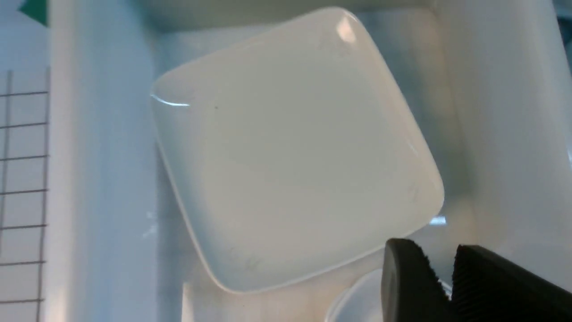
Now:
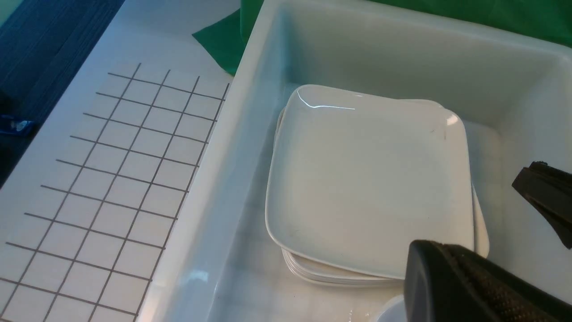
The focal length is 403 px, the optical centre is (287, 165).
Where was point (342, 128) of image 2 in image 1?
[235, 85]
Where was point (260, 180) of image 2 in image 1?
[164, 180]
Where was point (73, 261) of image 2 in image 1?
out of view
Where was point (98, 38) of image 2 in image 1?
out of view
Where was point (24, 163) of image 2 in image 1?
out of view
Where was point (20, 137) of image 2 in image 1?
out of view
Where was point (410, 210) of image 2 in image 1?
[342, 166]
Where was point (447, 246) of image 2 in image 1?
on the gripper
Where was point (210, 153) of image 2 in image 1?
[53, 211]
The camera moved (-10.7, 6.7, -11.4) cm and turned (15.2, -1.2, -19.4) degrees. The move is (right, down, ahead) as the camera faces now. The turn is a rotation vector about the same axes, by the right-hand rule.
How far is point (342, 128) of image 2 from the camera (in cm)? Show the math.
Match in image 1: (235, 85)
Lens distortion: small
Without the rotation = (235, 85) rotated by (-15.2, 1.2, 19.4) degrees = (256, 180)
Disparity in x = 256 - 342 = -86 px
Pixels from centre = 256 - 287 = -31 px
Depth = (focal length * move right - pixels from centre * move ahead) / disparity = (403 * (-10.7) - (-31) * (-11.4)) / (-86) = (-4312.1 - 353.4) / (-86) = -4665.5 / (-86) = 54.2 cm
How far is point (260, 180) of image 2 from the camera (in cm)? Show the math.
Match in image 1: (164, 180)
Lens distortion: small
Without the rotation = (164, 180) rotated by (-15.2, 1.2, 19.4) degrees = (153, 246)
Disparity in x = 153 - 260 = -107 px
Pixels from centre = 153 - 287 = -134 px
Depth = (focal length * move right - pixels from centre * move ahead) / disparity = (403 * (-10.7) - (-134) * (-11.4)) / (-107) = (-4312.1 - 1527.6) / (-107) = -5839.7 / (-107) = 54.6 cm
